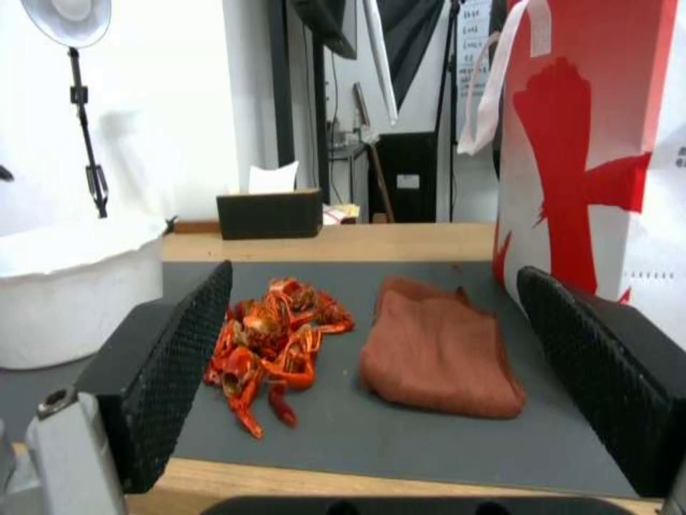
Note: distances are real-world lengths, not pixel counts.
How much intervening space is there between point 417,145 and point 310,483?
271.7 cm

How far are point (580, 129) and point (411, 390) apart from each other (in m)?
0.21

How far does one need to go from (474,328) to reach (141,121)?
91.5 centimetres

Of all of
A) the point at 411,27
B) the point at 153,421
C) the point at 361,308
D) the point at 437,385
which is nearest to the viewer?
the point at 153,421

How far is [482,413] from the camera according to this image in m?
0.29

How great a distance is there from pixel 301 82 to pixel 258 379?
3.547ft

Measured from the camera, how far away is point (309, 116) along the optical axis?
1380mm

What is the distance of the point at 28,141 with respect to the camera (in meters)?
0.95

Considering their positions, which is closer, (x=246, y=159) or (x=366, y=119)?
(x=246, y=159)

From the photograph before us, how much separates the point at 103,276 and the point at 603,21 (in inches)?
20.05

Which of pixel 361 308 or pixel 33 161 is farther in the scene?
pixel 33 161

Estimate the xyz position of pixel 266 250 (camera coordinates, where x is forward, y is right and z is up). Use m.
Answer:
(0.742, -0.166, 0.017)

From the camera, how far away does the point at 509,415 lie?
0.29 meters

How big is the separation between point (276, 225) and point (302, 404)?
52.6 centimetres

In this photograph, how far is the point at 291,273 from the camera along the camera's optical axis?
615 mm

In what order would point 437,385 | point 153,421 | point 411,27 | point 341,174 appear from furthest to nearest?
point 341,174 > point 411,27 > point 437,385 > point 153,421

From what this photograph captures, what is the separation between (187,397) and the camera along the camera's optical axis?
0.09 m

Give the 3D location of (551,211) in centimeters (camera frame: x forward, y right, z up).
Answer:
(31.8, 19.0, 3.5)

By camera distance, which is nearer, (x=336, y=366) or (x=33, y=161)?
(x=336, y=366)

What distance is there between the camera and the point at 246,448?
282 millimetres

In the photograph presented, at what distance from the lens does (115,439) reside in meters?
0.07

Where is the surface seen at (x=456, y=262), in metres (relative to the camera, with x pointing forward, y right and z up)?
(0.621, 0.201, -0.001)

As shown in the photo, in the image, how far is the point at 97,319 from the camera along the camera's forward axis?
409 mm
